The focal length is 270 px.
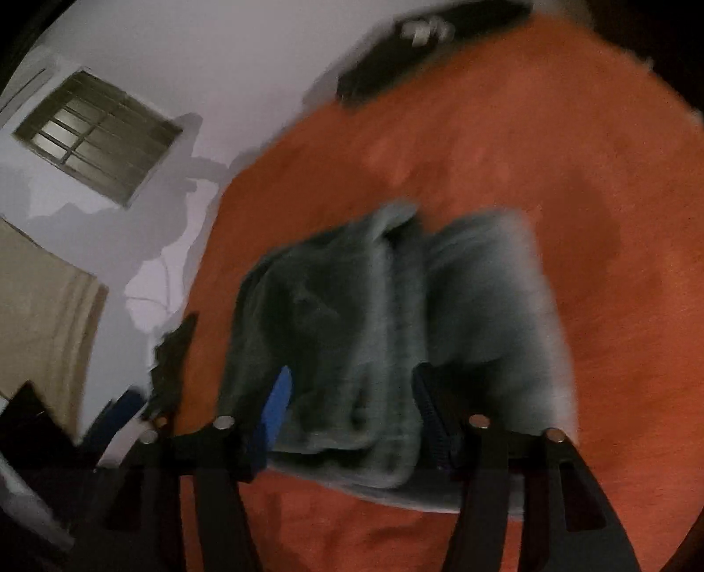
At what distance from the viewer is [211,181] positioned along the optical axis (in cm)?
112.8

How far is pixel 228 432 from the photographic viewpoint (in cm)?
6.9

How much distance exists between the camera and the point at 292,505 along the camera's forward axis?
0.796ft

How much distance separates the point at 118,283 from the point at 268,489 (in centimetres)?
90.6

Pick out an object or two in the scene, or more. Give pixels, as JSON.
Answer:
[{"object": "barred window", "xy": [96, 132]}]

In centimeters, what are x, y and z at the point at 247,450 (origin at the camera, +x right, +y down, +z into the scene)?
(-3.1, 4.8, 6.6)

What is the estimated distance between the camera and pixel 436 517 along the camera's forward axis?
153 mm

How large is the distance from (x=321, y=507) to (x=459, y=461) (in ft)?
0.83

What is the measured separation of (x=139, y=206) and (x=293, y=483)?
113.8 centimetres

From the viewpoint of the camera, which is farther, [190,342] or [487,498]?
[190,342]

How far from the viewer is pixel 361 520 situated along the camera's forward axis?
187 mm

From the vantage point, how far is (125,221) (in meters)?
0.77

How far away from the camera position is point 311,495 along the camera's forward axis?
0.768 feet

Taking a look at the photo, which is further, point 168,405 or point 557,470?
point 168,405

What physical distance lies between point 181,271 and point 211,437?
1.09 meters

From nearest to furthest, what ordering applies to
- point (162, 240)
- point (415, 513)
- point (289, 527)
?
point (415, 513) < point (289, 527) < point (162, 240)

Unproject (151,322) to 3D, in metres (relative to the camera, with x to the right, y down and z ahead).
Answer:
(-0.731, 0.123, 0.795)

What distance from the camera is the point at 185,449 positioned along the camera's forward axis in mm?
63
